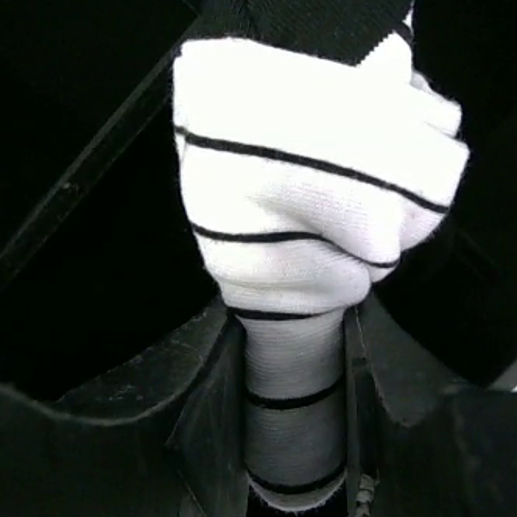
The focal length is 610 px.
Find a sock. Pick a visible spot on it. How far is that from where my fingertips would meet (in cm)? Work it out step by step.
Where the fingertips would meet: pixel (302, 280), depth ≈ 14.9 cm
Sock: pixel (323, 156), depth ≈ 10.3 cm
Ahead = object depth − fingertip depth = 10.3 − 14.9 = -4.6 cm
Right of the fingertips ≈ 0.5 cm
Down from the fingertips ≈ -2.6 cm
Distance = √(ahead² + right² + down²) = √((-4.6)² + 0.5² + (-2.6)²) = 5.3 cm
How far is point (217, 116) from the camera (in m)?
0.101
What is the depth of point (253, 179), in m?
0.103
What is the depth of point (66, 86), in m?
0.158
